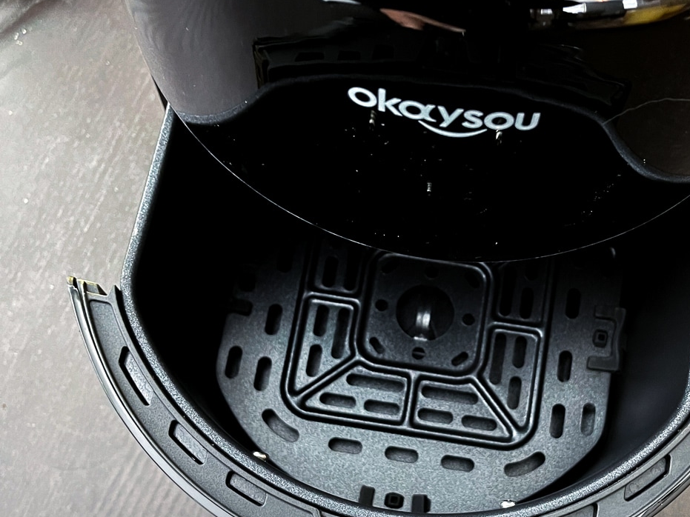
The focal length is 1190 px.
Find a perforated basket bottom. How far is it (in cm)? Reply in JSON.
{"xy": [420, 371], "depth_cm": 49.9}
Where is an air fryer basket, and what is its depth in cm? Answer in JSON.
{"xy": [405, 380], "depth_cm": 49.9}
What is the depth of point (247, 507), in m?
0.418
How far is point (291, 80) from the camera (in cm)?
33.1
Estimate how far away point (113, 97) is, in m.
0.587
